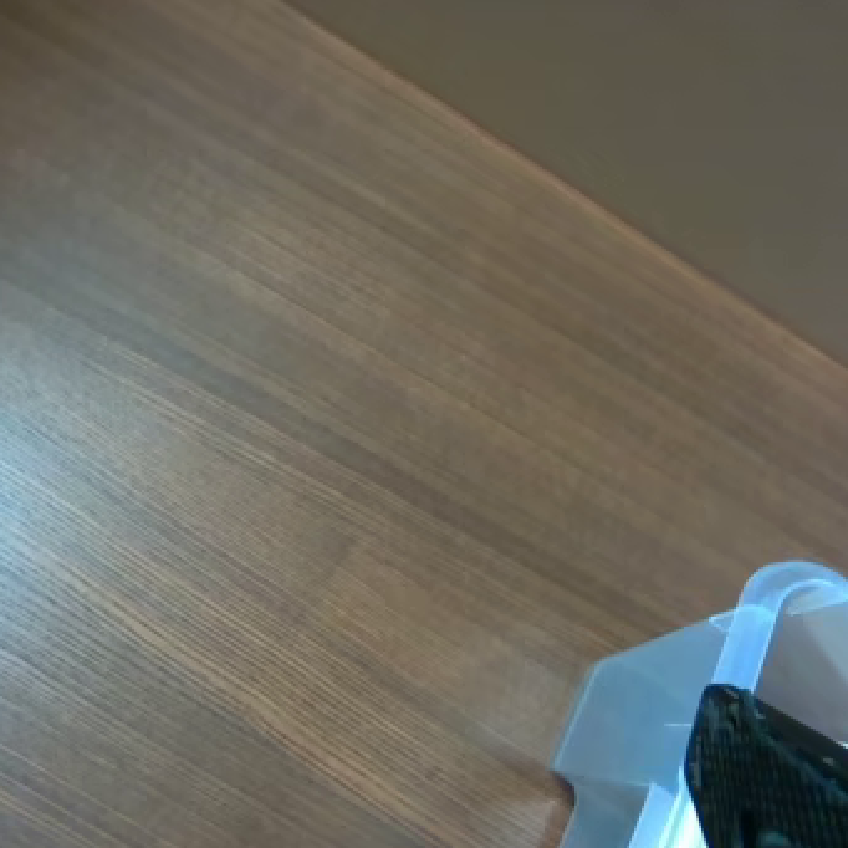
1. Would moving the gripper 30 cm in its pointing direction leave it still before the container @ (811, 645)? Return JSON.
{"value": false}
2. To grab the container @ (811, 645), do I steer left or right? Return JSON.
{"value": "right"}
